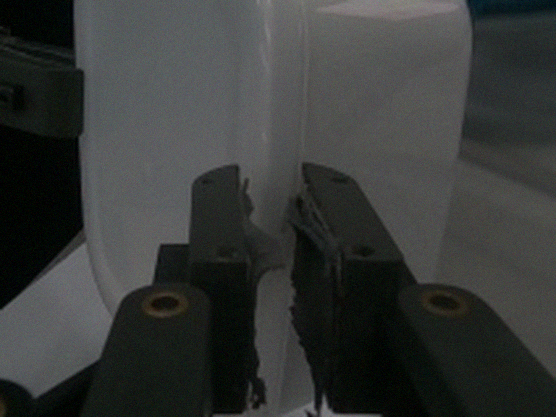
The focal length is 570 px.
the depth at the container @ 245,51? 0.120 m
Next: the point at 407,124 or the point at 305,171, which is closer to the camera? the point at 305,171
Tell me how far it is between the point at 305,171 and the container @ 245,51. 0.029 m
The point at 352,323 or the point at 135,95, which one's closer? the point at 352,323
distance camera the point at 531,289 0.383 m
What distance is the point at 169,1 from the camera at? 0.156 m
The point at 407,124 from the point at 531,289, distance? 0.263 m
